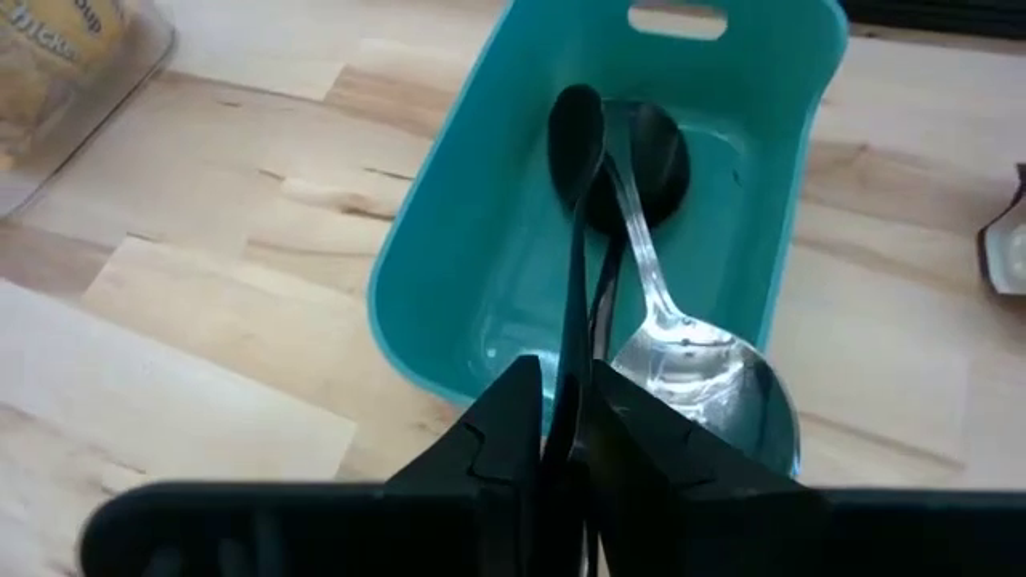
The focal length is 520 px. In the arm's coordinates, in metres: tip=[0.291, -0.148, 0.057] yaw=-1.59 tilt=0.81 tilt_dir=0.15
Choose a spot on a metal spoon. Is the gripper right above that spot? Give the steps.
Metal spoon: pixel (682, 345)
Going straight down, the gripper lands at: (583, 437)
Offset right in the picture: about 0.026 m
Offset up in the picture: about 0.009 m
Picture right, in the arm's axes = (cos(yaw), sin(yaw)) = (cos(-1.59), sin(-1.59)) = (-0.019, -1.000)
Picture up, in the arm's axes = (-sin(yaw), cos(yaw)) = (1.000, -0.019)
Move = offset right * picture right + offset up * picture up = 0.026 * (-0.019, -1.000) + 0.009 * (1.000, -0.019) = (0.009, -0.026) m
Goal = tip + move = (0.291, -0.148) + (0.009, -0.026) = (0.300, -0.174) m
Distance to move = sqrt(0.009^2 + (-0.026)^2) = 0.028 m
Lined up (within 0.02 m)? 0.028 >= 0.02, so no
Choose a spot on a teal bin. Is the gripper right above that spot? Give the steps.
Teal bin: pixel (465, 209)
Going straight down, the gripper lands at: (583, 437)
Offset right in the picture: about -0.032 m
Offset up in the picture: about 0.066 m
Picture right, in the arm's axes = (cos(yaw), sin(yaw)) = (cos(-1.59), sin(-1.59)) = (-0.019, -1.000)
Picture up, in the arm's axes = (-sin(yaw), cos(yaw)) = (1.000, -0.019)
Move = offset right * picture right + offset up * picture up = -0.032 * (-0.019, -1.000) + 0.066 * (1.000, -0.019) = (0.067, 0.031) m
Goal = tip + move = (0.291, -0.148) + (0.067, 0.031) = (0.358, -0.117) m
Distance to move = sqrt(0.067^2 + 0.031^2) = 0.074 m
Lined up (within 0.02 m)? 0.074 >= 0.02, so no
